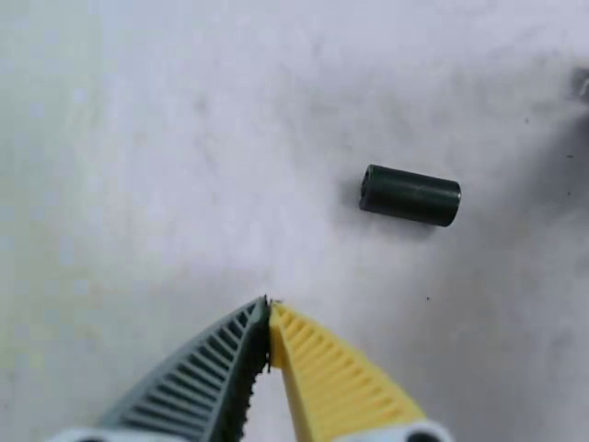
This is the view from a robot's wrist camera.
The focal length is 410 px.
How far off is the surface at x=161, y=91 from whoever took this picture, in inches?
6.7

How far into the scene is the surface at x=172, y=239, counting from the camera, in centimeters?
15.4

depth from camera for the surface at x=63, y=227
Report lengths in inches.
6.0

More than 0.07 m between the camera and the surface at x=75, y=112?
Yep

